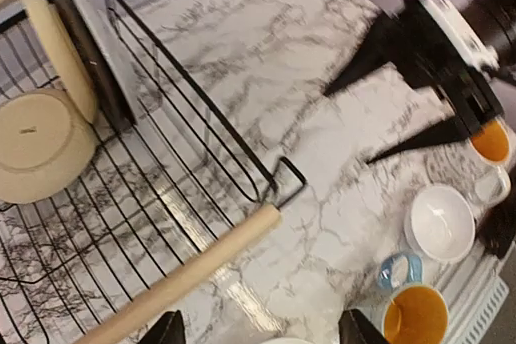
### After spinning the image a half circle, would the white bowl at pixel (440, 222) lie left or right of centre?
left

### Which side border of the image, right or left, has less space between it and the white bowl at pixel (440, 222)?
right

